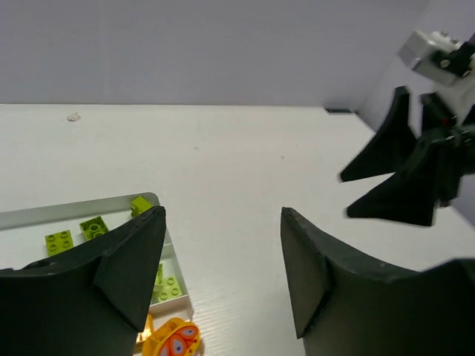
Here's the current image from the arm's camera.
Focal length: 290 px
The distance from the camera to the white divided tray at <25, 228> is 422 millimeters.
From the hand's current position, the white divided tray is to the left.
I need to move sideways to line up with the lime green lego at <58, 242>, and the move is 235 millimeters left.
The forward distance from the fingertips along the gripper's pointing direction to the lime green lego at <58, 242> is 103 millimeters.
